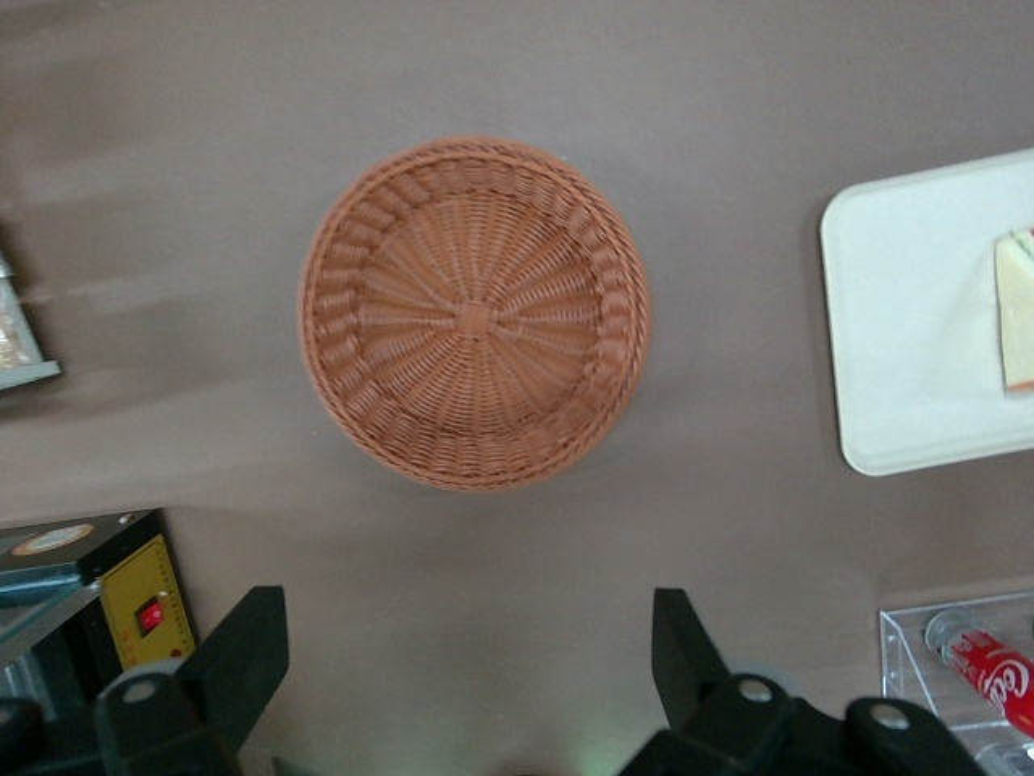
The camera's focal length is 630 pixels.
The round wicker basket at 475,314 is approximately 28.9 cm in width.
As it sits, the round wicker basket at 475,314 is 5.9 cm tall.
